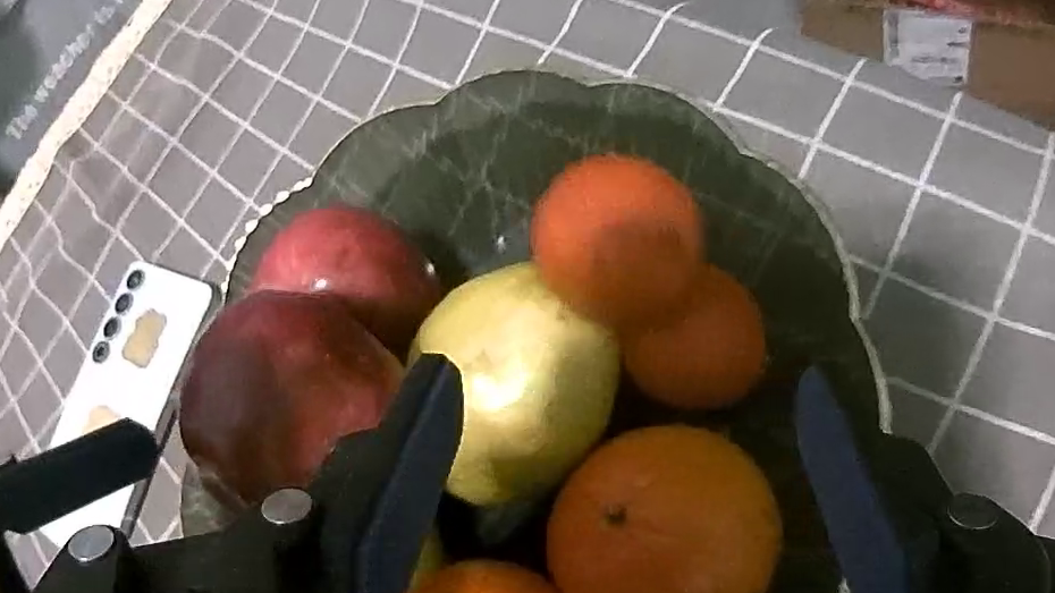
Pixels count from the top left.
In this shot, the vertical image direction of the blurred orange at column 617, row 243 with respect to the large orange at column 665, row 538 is up.
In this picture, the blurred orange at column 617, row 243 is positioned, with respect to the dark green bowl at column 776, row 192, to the left.
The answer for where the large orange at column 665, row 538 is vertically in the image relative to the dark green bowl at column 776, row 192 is down.
